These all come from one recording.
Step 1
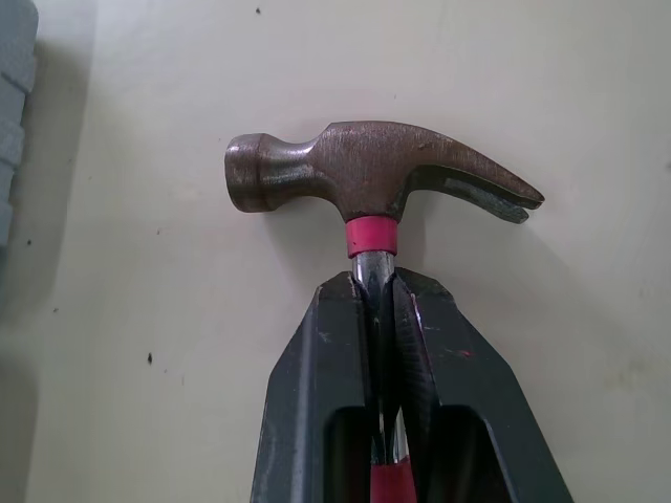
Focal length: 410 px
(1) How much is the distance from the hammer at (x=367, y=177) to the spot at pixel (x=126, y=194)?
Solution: I get 8 cm.
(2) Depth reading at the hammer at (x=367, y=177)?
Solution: Approximately 10 cm.
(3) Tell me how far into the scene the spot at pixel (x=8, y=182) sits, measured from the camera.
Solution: 13 cm or so.
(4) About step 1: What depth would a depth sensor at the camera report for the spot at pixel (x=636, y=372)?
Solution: About 9 cm.
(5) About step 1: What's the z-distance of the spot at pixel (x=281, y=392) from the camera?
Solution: It's about 6 cm away.
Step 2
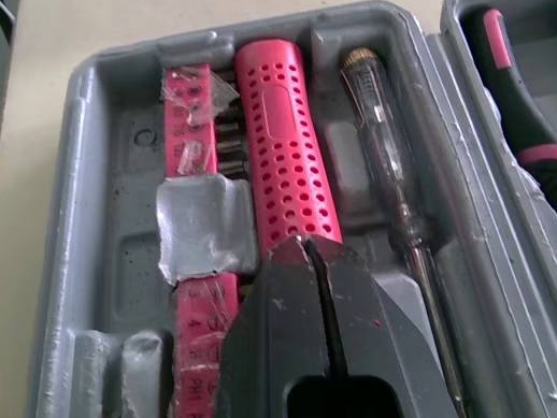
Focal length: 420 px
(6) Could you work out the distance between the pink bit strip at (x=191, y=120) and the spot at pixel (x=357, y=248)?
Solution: 7 cm or so.
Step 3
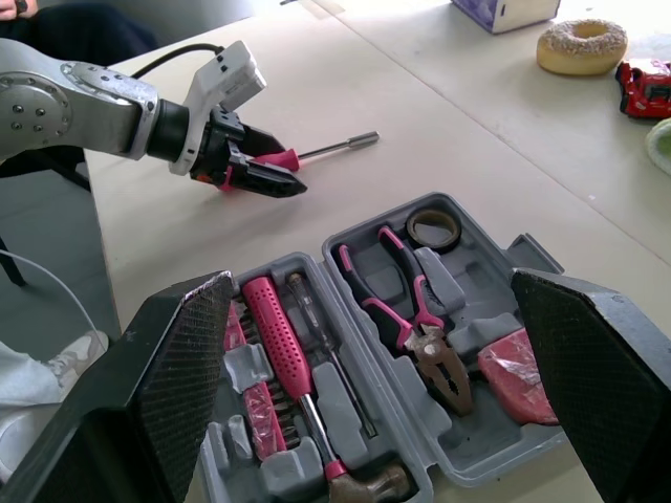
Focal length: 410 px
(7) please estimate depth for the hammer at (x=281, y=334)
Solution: I'd estimate 29 cm.
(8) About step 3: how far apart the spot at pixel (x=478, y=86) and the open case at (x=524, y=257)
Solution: Around 26 cm, point to point.
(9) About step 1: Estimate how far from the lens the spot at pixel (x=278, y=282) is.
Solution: I'd say 11 cm.
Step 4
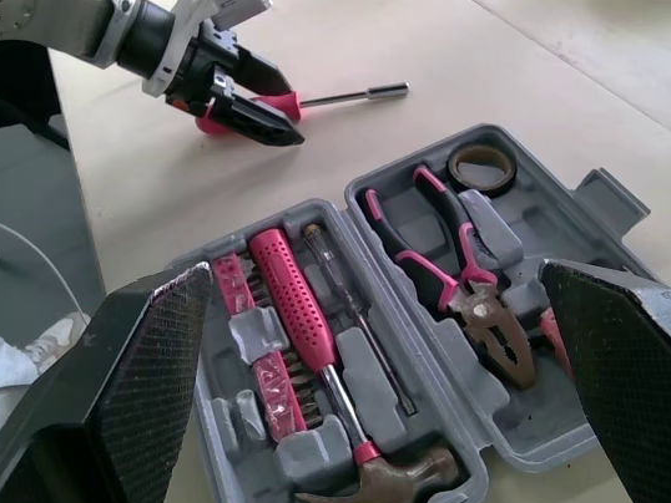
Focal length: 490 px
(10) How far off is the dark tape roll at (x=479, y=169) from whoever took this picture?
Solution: 33 cm or so.
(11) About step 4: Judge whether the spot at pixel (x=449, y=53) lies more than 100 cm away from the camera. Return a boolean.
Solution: false
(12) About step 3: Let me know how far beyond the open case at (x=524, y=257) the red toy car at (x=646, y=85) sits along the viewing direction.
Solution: 10 cm behind.
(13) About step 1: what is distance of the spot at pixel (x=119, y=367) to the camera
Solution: Maybe 11 cm.
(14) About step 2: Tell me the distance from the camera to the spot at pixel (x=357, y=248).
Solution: Roughly 12 cm from the viewpoint.
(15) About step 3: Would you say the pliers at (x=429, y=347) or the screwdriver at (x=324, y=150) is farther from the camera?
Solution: The screwdriver is deeper.
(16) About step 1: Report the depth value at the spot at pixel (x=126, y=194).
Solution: Around 12 cm.
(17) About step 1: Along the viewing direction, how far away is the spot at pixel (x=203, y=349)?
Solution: I'd estimate 11 cm.
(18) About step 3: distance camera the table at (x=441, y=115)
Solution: The camera is 44 cm from the table at (x=441, y=115).
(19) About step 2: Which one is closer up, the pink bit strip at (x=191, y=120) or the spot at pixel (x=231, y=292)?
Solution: The spot at pixel (x=231, y=292) is nearer the lens.
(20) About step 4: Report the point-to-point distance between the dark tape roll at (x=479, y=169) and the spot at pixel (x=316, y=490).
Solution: Somewhere around 22 cm.
